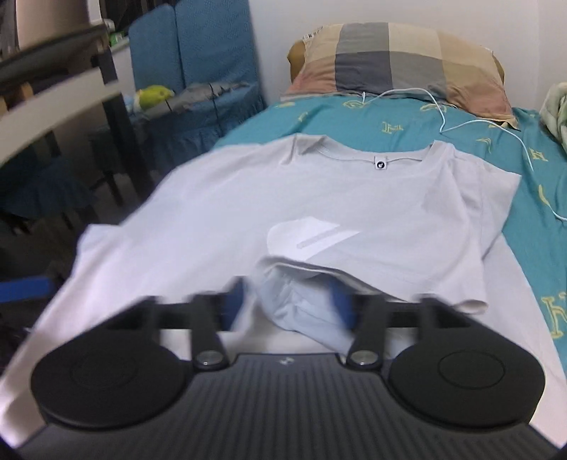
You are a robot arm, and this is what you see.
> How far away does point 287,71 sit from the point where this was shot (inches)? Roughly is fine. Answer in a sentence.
Point 287,71 is at a depth of 40 inches.
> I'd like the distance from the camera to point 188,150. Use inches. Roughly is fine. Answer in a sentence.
Point 188,150 is at a depth of 35 inches.
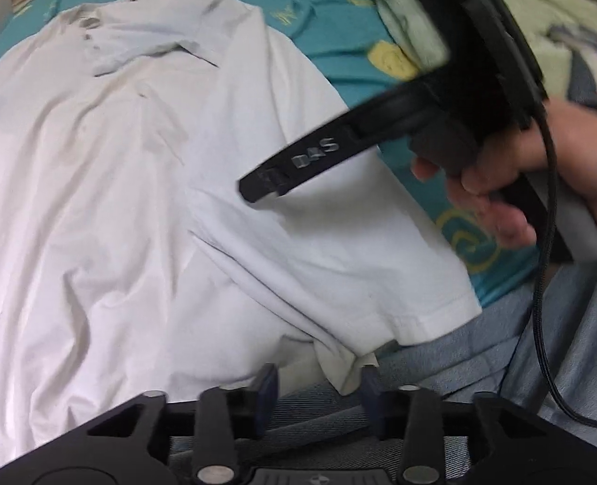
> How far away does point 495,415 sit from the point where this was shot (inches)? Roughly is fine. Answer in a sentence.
Point 495,415 is at a depth of 3 inches.
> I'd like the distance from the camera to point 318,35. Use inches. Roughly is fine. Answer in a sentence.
Point 318,35 is at a depth of 17 inches.
